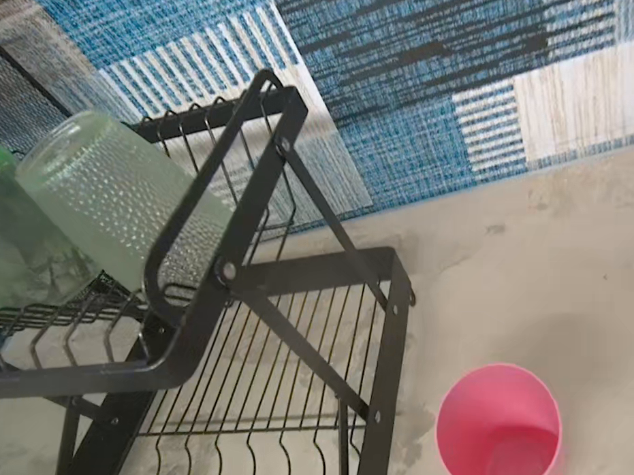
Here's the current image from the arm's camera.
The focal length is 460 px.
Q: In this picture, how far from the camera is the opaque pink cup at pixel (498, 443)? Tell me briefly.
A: About 34.0 cm from the camera.
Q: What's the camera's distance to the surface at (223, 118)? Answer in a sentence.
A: The camera is 37.6 cm from the surface at (223, 118).
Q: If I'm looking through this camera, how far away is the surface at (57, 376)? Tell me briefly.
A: Around 25.0 cm.
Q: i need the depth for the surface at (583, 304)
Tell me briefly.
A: Looks like 37.9 cm.
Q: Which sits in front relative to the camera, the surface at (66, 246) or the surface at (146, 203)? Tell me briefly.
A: Closer: the surface at (146, 203)
